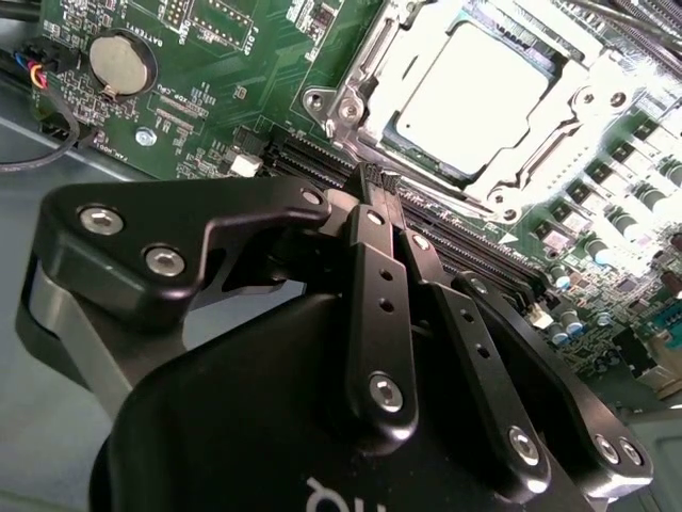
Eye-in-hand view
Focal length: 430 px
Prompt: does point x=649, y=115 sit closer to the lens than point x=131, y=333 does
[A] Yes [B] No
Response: B

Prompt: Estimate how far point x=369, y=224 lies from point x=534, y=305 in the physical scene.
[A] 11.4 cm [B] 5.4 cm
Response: A

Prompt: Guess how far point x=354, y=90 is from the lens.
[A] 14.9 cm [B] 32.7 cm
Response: A

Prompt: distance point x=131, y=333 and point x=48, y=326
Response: 1.9 cm

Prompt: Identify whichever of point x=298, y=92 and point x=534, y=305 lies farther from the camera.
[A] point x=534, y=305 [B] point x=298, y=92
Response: A

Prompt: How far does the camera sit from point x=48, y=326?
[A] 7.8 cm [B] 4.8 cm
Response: A

